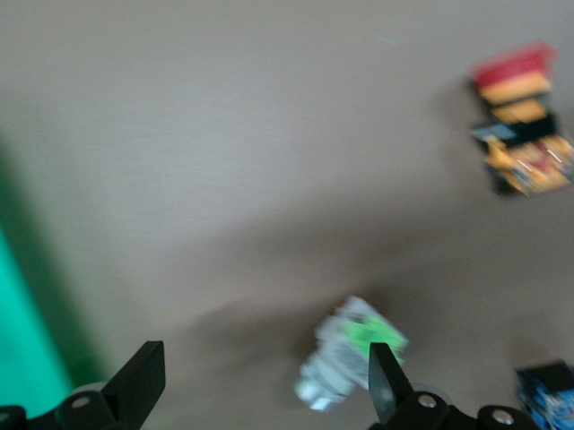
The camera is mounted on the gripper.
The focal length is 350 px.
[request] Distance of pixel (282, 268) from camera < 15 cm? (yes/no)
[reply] no
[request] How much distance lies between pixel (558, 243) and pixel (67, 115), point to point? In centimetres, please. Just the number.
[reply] 31.1
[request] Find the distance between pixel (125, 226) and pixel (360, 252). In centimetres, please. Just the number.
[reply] 14.4
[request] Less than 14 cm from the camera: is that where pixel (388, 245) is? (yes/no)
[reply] no
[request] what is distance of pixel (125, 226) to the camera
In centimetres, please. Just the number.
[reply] 20.7
